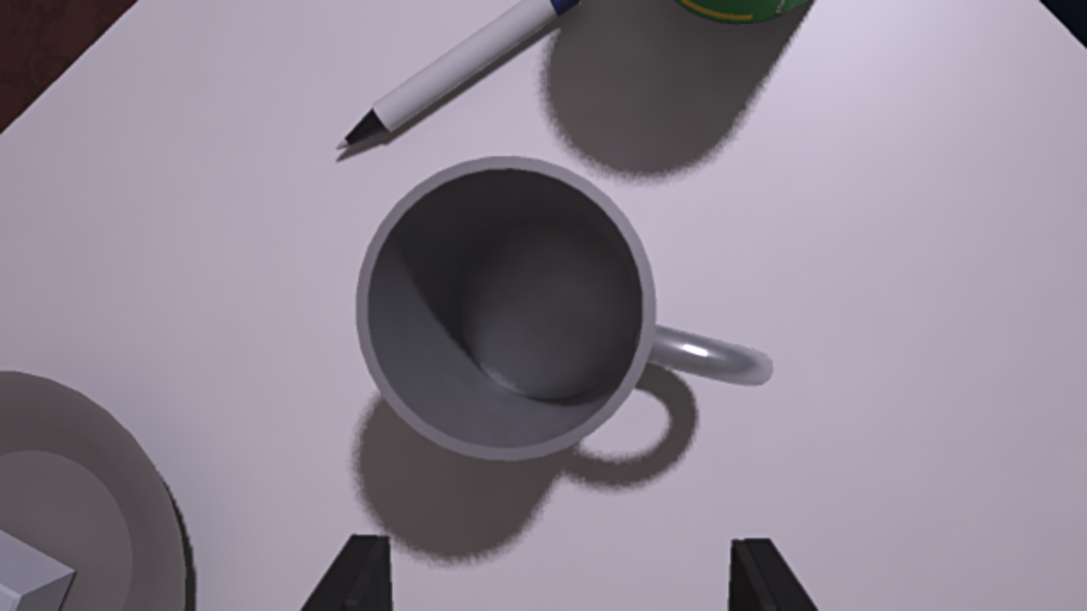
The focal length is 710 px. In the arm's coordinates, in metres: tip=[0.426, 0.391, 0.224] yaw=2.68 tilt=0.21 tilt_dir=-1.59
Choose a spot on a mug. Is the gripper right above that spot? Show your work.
Mug: pixel (518, 311)
Going straight down, the gripper lands at: (590, 458)
Error right in the picture: about -0.026 m
Error up in the picture: about 0.055 m
Picture right, in the arm's axes = (cos(yaw), sin(yaw)) = (cos(2.68), sin(2.68)) = (-0.895, 0.445)
Picture up, in the arm's axes = (-sin(yaw), cos(yaw)) = (-0.445, -0.895)
Move = error right * picture right + error up * picture up = -0.026 * (-0.895, 0.445) + 0.055 * (-0.445, -0.895) = (-0.001, -0.061) m
Goal = tip + move = (0.426, 0.391) + (-0.001, -0.061) = (0.425, 0.330) m
Length of the move = sqrt((-0.001)^2 + (-0.061)^2) = 0.061 m
Lined up (within 0.02 m)? 0.061 >= 0.02, so no
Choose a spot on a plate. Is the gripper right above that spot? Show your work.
Plate: pixel (87, 499)
Going straight down, the gripper lands at: (590, 458)
Error right in the picture: about -0.203 m
Error up in the picture: about -0.021 m
Picture right, in the arm's axes = (cos(yaw), sin(yaw)) = (cos(2.68), sin(2.68)) = (-0.895, 0.445)
Picture up, in the arm's axes = (-sin(yaw), cos(yaw)) = (-0.445, -0.895)
Move = error right * picture right + error up * picture up = -0.203 * (-0.895, 0.445) + (-0.021) * (-0.445, -0.895) = (0.191, -0.072) m
Goal = tip + move = (0.426, 0.391) + (0.191, -0.072) = (0.617, 0.319) m
Length of the move = sqrt(0.191^2 + (-0.072)^2) = 0.204 m
Lined up (within 0.02 m)? 0.204 >= 0.02, so no
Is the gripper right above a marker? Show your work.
Marker: pixel (456, 67)
Going straight down, the gripper lands at: (590, 458)
Error right in the picture: about -0.049 m
Error up in the picture: about 0.145 m
Picture right, in the arm's axes = (cos(yaw), sin(yaw)) = (cos(2.68), sin(2.68)) = (-0.895, 0.445)
Picture up, in the arm's axes = (-sin(yaw), cos(yaw)) = (-0.445, -0.895)
Move = error right * picture right + error up * picture up = -0.049 * (-0.895, 0.445) + 0.145 * (-0.445, -0.895) = (-0.021, -0.152) m
Goal = tip + move = (0.426, 0.391) + (-0.021, -0.152) = (0.405, 0.239) m
Length of the move = sqrt((-0.021)^2 + (-0.152)^2) = 0.153 m
Lined up (within 0.02 m)? 0.153 >= 0.02, so no
